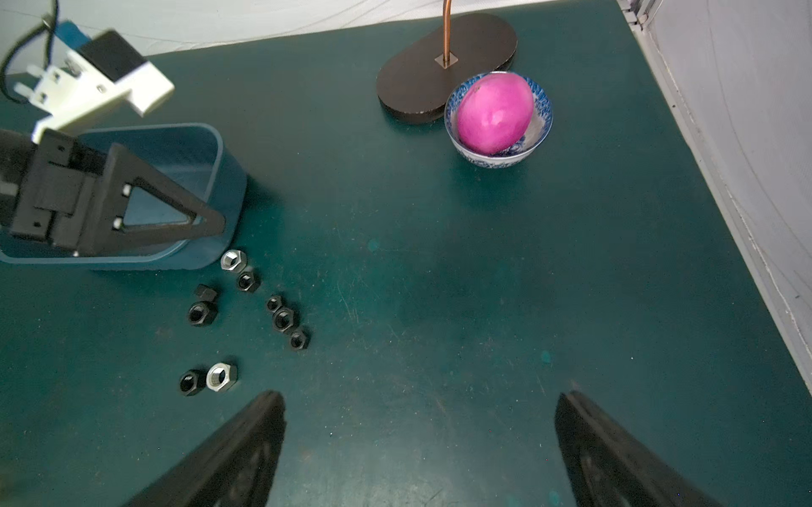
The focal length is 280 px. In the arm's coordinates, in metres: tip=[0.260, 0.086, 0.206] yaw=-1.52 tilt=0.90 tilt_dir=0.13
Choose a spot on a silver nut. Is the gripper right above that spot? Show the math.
Silver nut: pixel (234, 260)
Spot straight below the gripper: (434, 397)
Offset right in the image ≈ -0.239 m
Offset up in the image ≈ 0.135 m
Image right, in the arm's axes = (cos(yaw), sin(yaw)) = (cos(-1.52), sin(-1.52)) = (0.051, -0.999)
Image up, in the arm's axes = (-sin(yaw), cos(yaw)) = (0.999, 0.051)
Move = offset right × image right + offset up × image up = -0.239 × (0.051, -0.999) + 0.135 × (0.999, 0.051) = (0.123, 0.246) m
Target = tip + move = (0.260, 0.086) + (0.123, 0.246) = (0.383, 0.332) m
Length of the move = √(0.123² + 0.246²) = 0.275 m
Lined up (within 0.02 m)? 0.275 ≥ 0.02, so no
